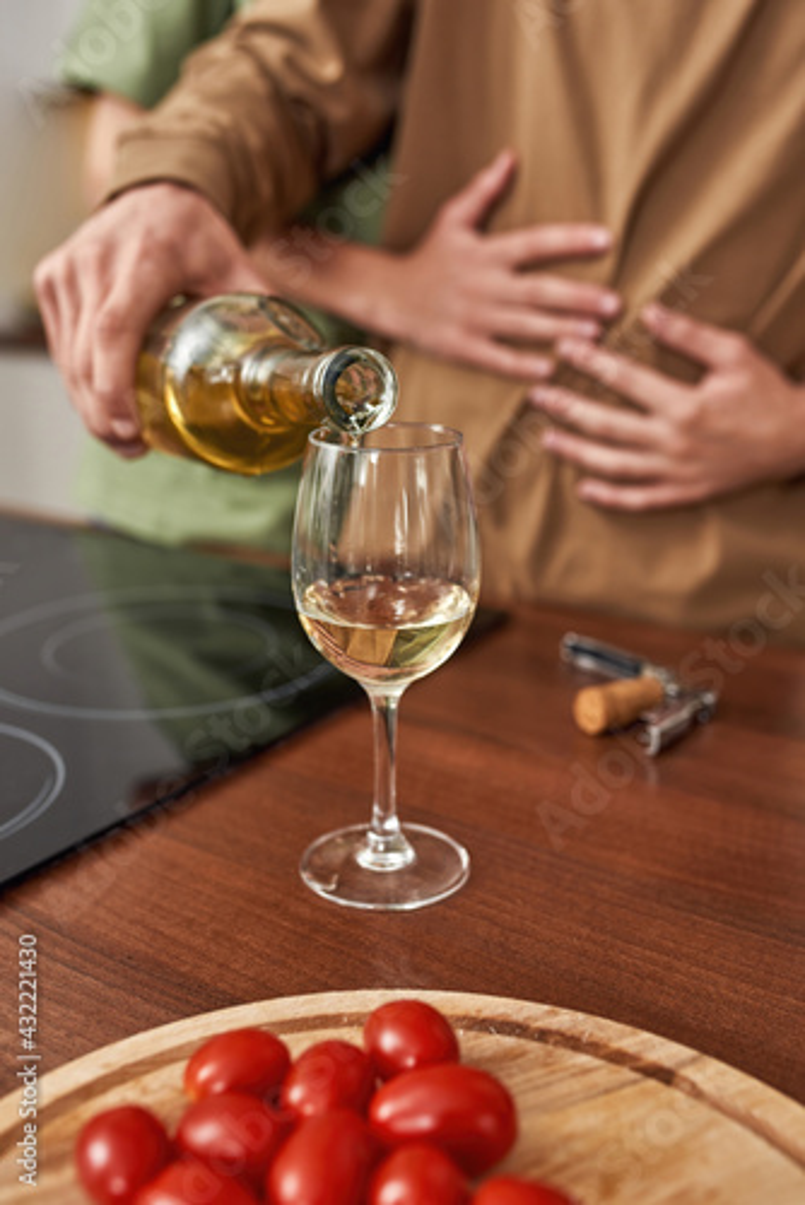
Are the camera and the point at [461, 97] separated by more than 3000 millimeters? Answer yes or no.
No
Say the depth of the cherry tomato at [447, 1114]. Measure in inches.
The camera is 21.6 inches from the cherry tomato at [447, 1114].
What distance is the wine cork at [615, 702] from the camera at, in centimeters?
Looks like 83.1 centimeters.
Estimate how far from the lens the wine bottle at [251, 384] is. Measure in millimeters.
Approximately 783 millimeters.
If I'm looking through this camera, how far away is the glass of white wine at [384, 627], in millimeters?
693 millimeters or so.
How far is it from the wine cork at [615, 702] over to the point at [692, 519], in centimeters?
Roughly 28.6 centimeters in a straight line.
